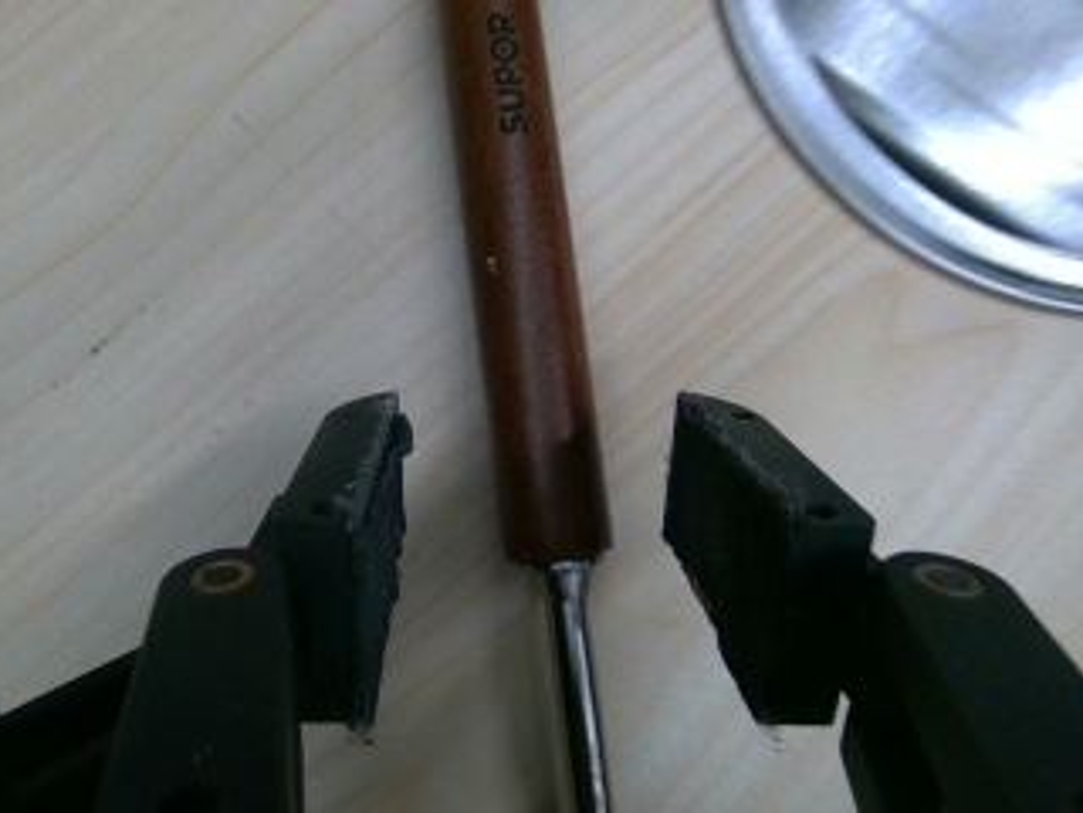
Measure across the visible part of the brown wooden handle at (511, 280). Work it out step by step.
Real span ≈ 1.6 cm
Edge pixels: (475, 285), (573, 272)
Apparent span = sqrt((573 - 475)^2 + (285 - 272)^2) = 99 px
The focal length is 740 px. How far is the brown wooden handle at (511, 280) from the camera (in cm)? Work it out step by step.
Distance from the camera = focal length * real span / apparent span = 740 * 1.6 / 99 = 12.0 cm
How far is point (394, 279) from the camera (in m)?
0.13
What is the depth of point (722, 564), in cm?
8.5
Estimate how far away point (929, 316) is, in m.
0.13
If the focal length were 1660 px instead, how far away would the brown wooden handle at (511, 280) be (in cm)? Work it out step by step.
Distance from the camera = focal length * real span / apparent span = 1660 * 1.6 / 99 = 26.8 cm
